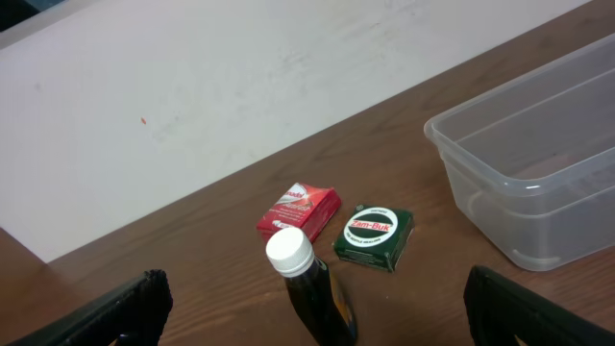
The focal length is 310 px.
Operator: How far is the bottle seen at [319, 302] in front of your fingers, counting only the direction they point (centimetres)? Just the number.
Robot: 8.7
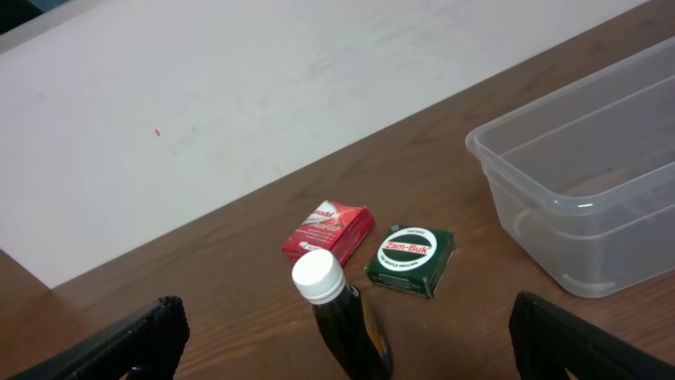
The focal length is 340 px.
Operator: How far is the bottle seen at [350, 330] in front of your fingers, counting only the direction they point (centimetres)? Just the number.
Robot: 8.8
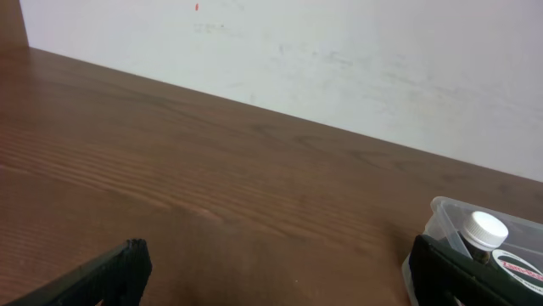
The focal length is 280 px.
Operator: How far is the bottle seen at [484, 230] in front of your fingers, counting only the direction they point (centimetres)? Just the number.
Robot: 11.3
